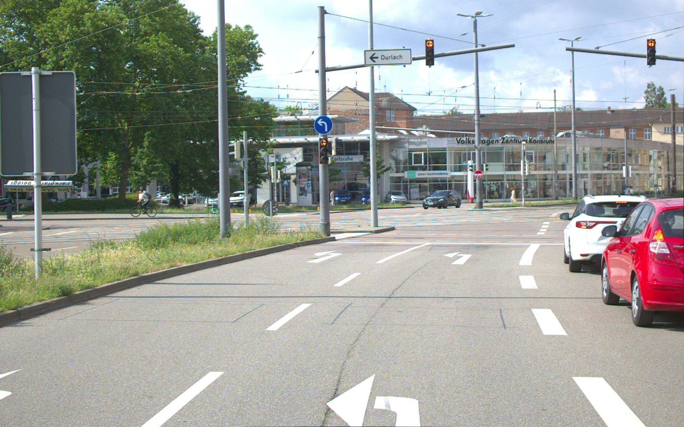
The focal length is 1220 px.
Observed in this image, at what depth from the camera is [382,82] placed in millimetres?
45871

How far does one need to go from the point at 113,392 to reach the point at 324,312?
5.98 meters

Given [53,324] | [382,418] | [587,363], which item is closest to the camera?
[382,418]

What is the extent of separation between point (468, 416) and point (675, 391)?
2146 millimetres

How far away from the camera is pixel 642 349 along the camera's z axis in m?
11.8

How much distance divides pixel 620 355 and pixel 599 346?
727 millimetres

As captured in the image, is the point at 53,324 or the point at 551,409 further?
the point at 53,324

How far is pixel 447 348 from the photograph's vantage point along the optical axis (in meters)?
11.6

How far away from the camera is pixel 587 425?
26.5 feet

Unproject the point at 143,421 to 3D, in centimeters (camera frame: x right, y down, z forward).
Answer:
(-128, 137, 793)

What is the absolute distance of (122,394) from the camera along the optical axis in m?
9.09

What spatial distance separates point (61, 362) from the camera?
10.6m

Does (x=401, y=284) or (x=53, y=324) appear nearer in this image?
(x=53, y=324)

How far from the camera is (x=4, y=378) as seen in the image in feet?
31.9

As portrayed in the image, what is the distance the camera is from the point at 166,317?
14.1 m

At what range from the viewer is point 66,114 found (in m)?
19.0

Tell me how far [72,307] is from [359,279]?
5.79 m

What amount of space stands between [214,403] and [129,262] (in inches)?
535

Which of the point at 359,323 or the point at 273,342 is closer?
the point at 273,342

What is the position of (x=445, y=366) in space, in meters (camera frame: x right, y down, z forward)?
(0.93, 1.36, 10.66)

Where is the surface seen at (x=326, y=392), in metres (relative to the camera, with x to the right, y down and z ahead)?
(-0.10, 1.37, 9.18)

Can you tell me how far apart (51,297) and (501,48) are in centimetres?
2549

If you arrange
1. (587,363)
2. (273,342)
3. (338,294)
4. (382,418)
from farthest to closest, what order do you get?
(338,294) > (273,342) > (587,363) > (382,418)
